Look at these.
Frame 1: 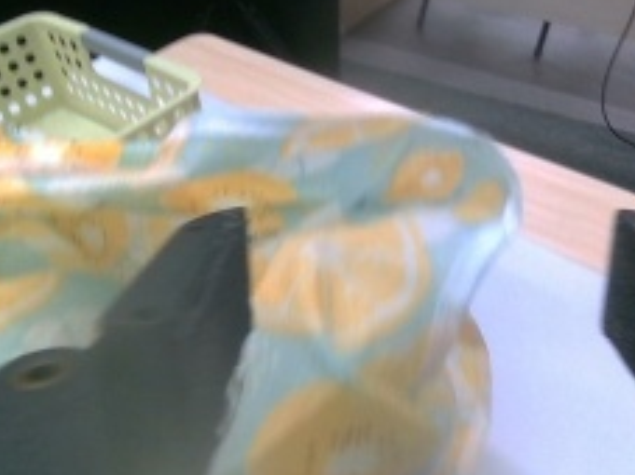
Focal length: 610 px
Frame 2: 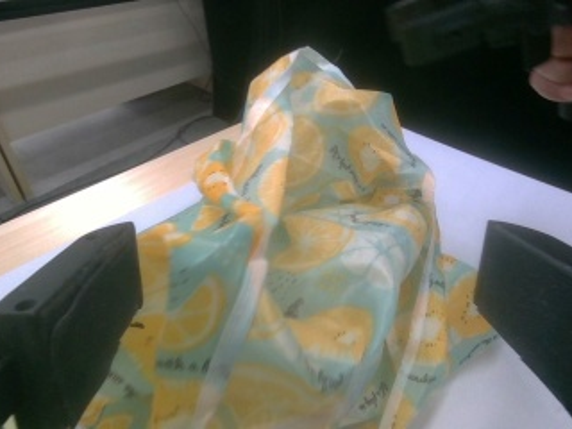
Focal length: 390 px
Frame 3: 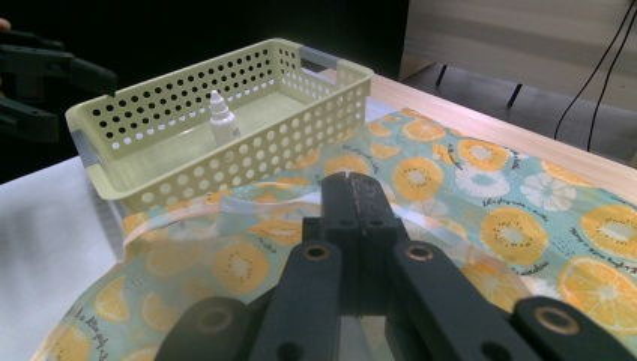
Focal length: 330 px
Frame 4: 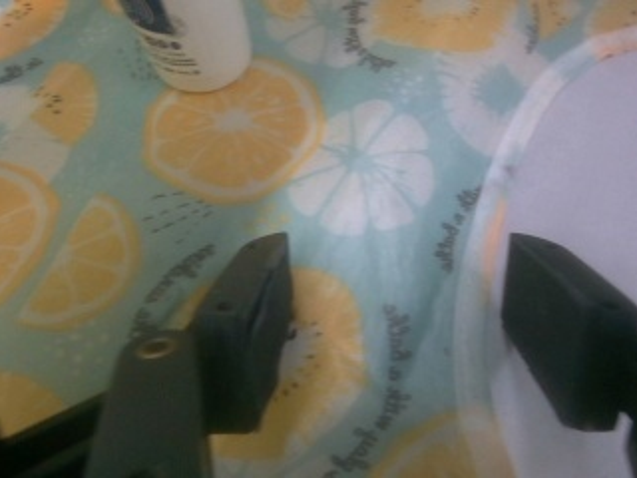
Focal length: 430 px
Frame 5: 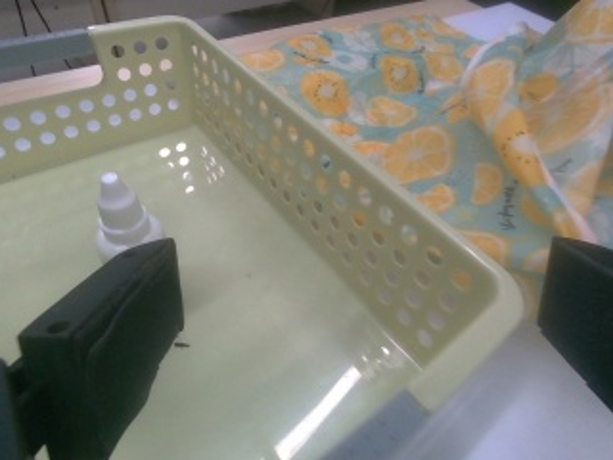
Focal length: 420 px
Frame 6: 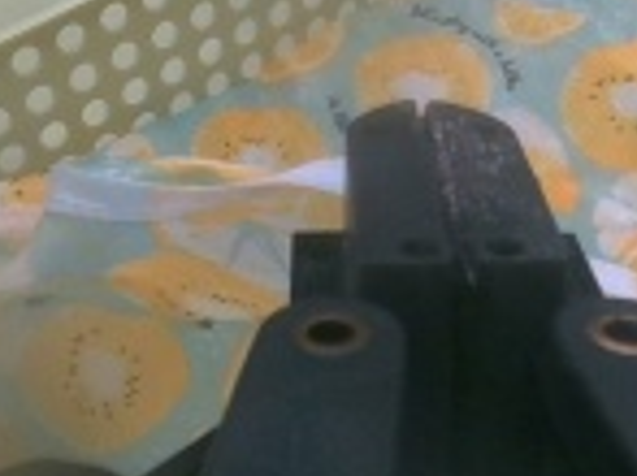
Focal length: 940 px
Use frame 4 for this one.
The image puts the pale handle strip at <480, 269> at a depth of 0.3 ft.
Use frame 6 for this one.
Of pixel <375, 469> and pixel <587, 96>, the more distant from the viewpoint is pixel <587, 96>.
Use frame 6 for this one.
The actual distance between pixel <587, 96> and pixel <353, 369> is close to 0.9 ft.
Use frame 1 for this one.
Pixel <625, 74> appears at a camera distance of 5.1 ft.
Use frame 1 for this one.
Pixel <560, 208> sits 1.3 ft from the camera.
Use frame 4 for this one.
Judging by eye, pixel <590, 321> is 0.2 ft from the camera.
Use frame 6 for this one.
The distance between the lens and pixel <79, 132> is 1.0 ft.
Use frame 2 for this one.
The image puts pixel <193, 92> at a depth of 7.1 ft.
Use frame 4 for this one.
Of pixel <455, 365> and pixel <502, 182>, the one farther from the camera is pixel <502, 182>.
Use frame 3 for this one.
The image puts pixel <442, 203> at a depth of 1.0 ft.
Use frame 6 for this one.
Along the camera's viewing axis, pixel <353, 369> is 0.2 ft out.
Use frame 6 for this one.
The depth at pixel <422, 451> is 0.3 ft.
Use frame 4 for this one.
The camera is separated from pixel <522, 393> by 0.3 ft.
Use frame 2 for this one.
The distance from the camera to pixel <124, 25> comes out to 4.5 ft.
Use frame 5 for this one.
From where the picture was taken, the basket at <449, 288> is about 0.6 ft away.
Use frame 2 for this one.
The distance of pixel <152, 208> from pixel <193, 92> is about 6.4 ft.
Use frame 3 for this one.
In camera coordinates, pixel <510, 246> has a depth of 0.9 ft.
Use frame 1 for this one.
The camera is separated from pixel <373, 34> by 6.3 ft.
